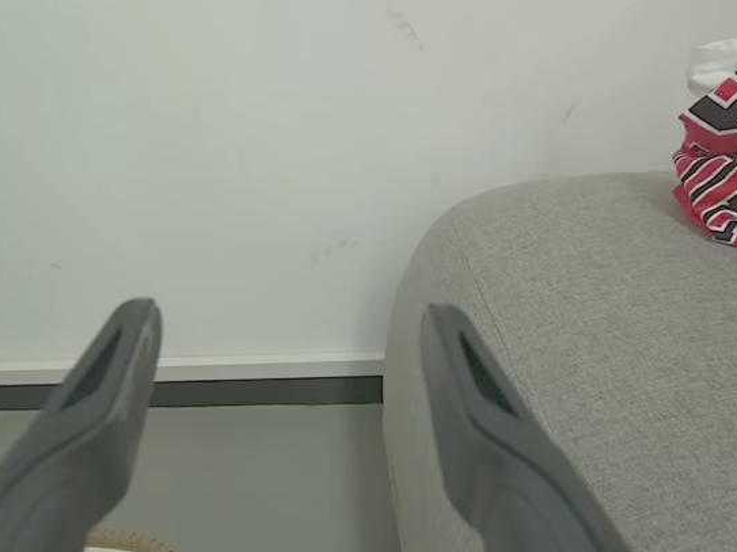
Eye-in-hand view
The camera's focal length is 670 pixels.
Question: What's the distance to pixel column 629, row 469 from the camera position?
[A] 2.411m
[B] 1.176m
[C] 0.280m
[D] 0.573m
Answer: C

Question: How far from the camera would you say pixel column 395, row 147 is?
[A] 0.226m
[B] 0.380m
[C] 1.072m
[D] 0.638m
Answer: D

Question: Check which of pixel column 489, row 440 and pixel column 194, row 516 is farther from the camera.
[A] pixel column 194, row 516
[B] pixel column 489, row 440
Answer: A

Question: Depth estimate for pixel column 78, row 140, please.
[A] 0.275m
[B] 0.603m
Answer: B

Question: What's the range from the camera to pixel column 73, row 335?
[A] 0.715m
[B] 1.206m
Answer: A

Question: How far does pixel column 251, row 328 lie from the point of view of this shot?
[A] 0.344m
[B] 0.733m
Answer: B

